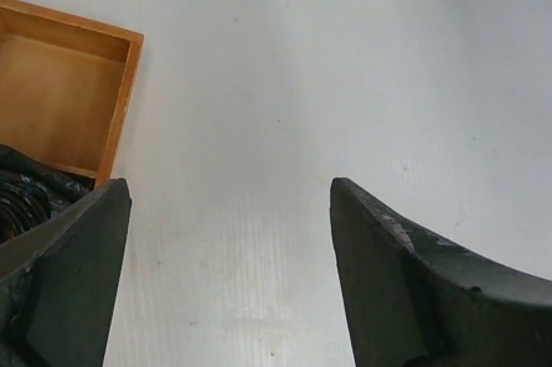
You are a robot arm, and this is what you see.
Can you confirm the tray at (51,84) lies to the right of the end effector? No.
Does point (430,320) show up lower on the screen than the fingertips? Yes.
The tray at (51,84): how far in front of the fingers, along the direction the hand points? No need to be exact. 142 mm.
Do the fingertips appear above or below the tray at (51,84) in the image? Below.
